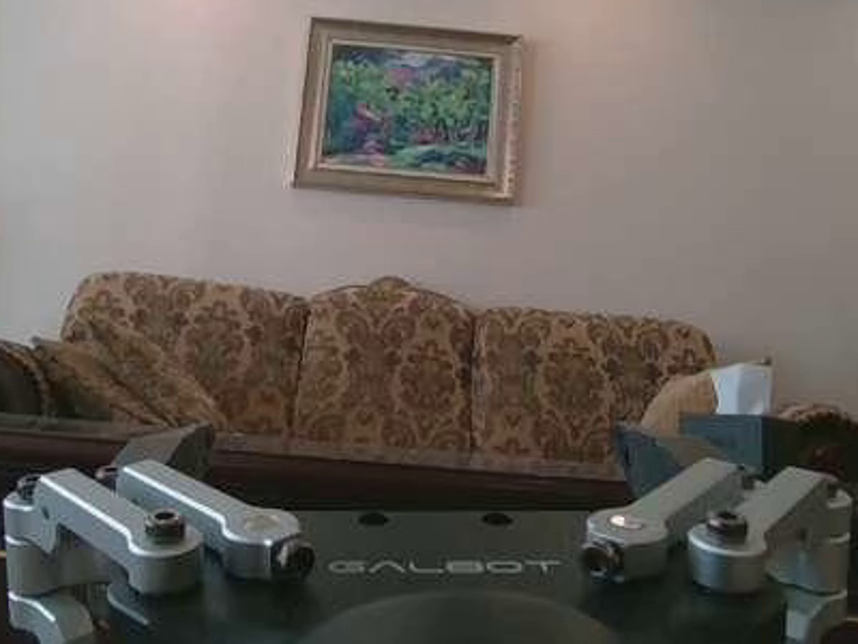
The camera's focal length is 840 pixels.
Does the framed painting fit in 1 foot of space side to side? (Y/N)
N
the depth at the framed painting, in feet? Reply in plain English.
10 feet.
